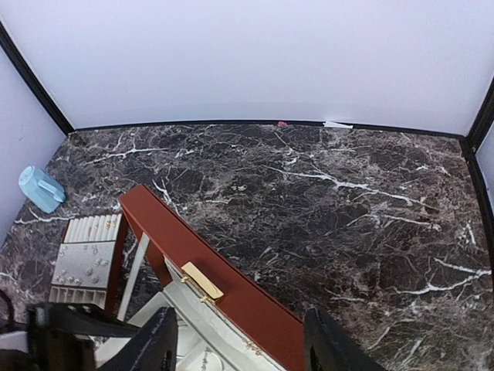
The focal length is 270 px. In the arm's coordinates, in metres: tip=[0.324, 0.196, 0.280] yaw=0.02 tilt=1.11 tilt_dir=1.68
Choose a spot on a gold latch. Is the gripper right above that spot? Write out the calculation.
Gold latch: pixel (211, 293)
Going straight down, the gripper lands at: (257, 333)
Error right in the picture: about -0.027 m
Error up in the picture: about 0.024 m
Picture right, in the arm's axes = (cos(yaw), sin(yaw)) = (cos(0.02), sin(0.02)) = (1.000, 0.020)
Picture up, in the arm's axes = (-sin(yaw), cos(yaw)) = (-0.020, 1.000)
Move = error right * picture right + error up * picture up = -0.027 * (1.000, 0.020) + 0.024 * (-0.020, 1.000) = (-0.027, 0.023) m
New position = tip + move = (0.324, 0.196) + (-0.027, 0.023) = (0.297, 0.219) m
Distance to move = sqrt((-0.027)^2 + 0.023^2) = 0.035 m
Lined up (within 0.02 m)? 0.035 >= 0.02, so no
